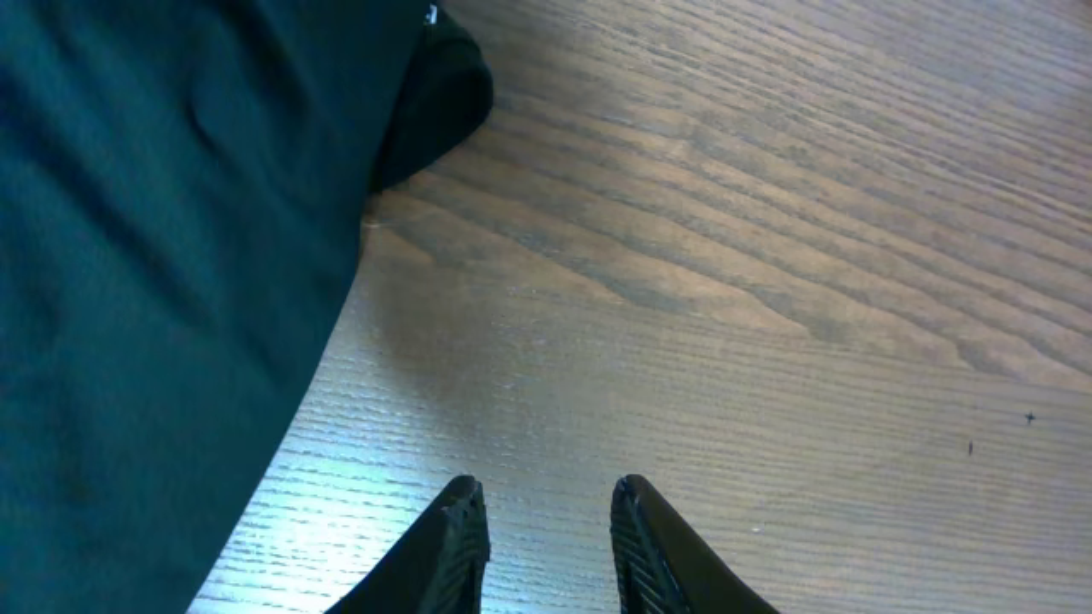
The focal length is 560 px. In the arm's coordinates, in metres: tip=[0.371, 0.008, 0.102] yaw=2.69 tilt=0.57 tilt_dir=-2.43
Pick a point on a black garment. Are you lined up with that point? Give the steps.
Black garment: at (198, 111)
Spot straight below the gripper: (470, 417)
Offset right in the picture ≈ -0.085 m
Offset up in the picture ≈ 0.094 m
Picture right, in the arm's axes = (cos(yaw), sin(yaw)) = (cos(2.69), sin(2.69)) = (-0.900, 0.436)
Picture up, in the arm's axes = (-sin(yaw), cos(yaw)) = (-0.436, -0.900)
Move = offset right × picture right + offset up × picture up = -0.085 × (-0.900, 0.436) + 0.094 × (-0.436, -0.900) = (0.036, -0.122) m
New position = tip + move = (0.371, 0.008) + (0.036, -0.122) = (0.407, -0.114) m
Length of the move = √(0.036² + (-0.122)²) = 0.127 m
Lined up (within 0.02 m)? 0.127 ≥ 0.02, so no
